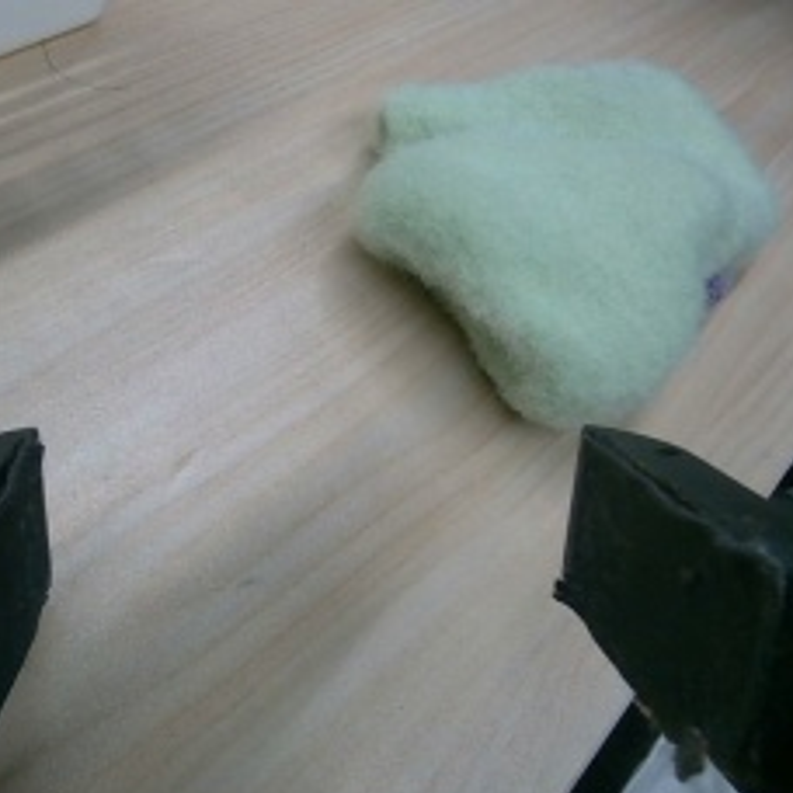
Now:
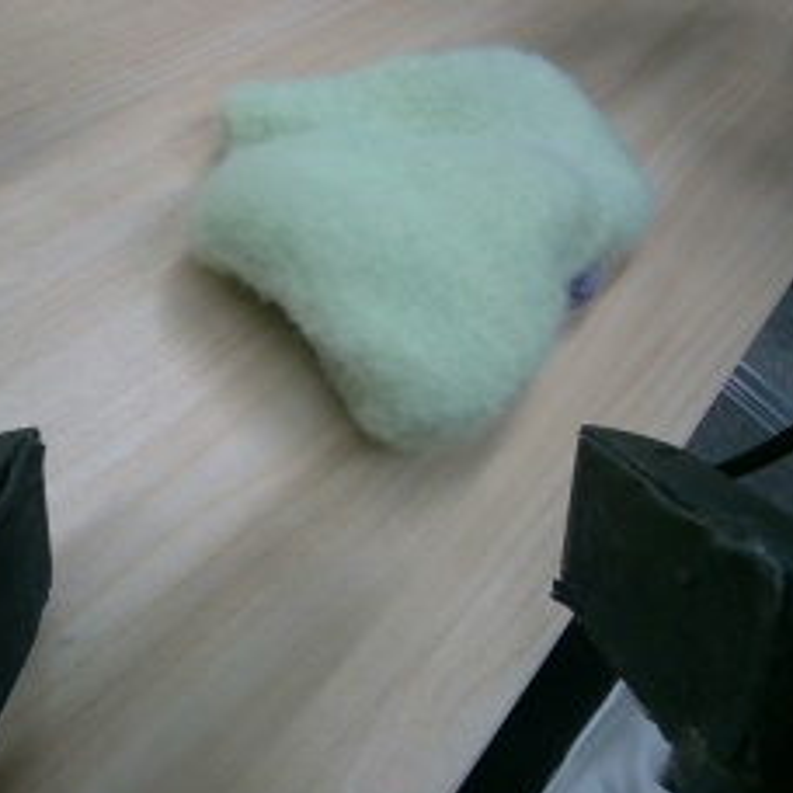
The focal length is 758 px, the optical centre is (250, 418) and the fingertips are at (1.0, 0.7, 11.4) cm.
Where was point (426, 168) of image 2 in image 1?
[577, 170]
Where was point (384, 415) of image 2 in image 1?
[542, 393]
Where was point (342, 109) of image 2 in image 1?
[492, 113]
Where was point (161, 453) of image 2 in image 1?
[329, 421]
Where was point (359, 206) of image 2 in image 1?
[521, 202]
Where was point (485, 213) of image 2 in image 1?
[635, 213]
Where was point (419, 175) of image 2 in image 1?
[571, 176]
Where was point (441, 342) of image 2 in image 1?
[598, 329]
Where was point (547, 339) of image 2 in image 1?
[690, 332]
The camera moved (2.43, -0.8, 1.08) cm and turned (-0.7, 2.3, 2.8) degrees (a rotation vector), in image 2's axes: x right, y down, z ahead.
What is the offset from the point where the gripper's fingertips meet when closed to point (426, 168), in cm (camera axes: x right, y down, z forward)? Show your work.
Same point in image 1: (577, 170)
Lens distortion: small
With the camera's turn undone = (577, 170) rotated by (0.7, -2.3, -2.8) degrees = (530, 149)
Shift in x = 530 − 426 = 104 px
Pixels from centre = 530 − 250 = 280 px
Depth = (focal length × move right − pixels from centre × move ahead) ÷ shift = (758 × 2.43 − 280 × 1.08) ÷ 104 = (1841.94 − 302.4) ÷ 104 = 1539.54 ÷ 104 = 14.8 cm
Right of the camera = (x − centre x) × depth ÷ focal length = (426 − 250) × 14.8 ÷ 758 = 3.4 cm
Down from the camera = (y − centre y) × depth ÷ focal length = (168 − 418) × 14.8 ÷ 758 = -4.9 cm
Offset = (right, down, depth) − fingertips = (3.4, -4.9, 14.8) − (1.0, 0.7, 11.4) = (2.4, -5.6, 3.4) cm
Between the fingers? no
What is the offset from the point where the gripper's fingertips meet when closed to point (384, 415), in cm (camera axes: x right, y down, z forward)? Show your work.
Same point in image 1: (542, 393)
Lens distortion: small
With the camera's turn undone = (542, 393) rotated by (0.7, -2.3, -2.8) degrees = (506, 371)
Shift in x = 506 − 384 = 122 px
Pixels from centre = 506 − 250 = 256 px
Depth = (focal length × move right − pixels from centre × move ahead) ÷ shift = (758 × 2.43 − 256 × 1.08) ÷ 122 = (1841.94 − 276.48) ÷ 122 = 1565.46 ÷ 122 = 12.8 cm
Right of the camera = (x − centre x) × depth ÷ focal length = (384 − 250) × 12.8 ÷ 758 = 2.3 cm
Down from the camera = (y − centre y) × depth ÷ focal length = (415 − 418) × 12.8 ÷ 758 = -0.1 cm
Offset = (right, down, depth) − fingertips = (2.3, -0.1, 12.8) − (1.0, 0.7, 11.4) = (1.3, -0.8, 1.4) cm
Between the fingers? no
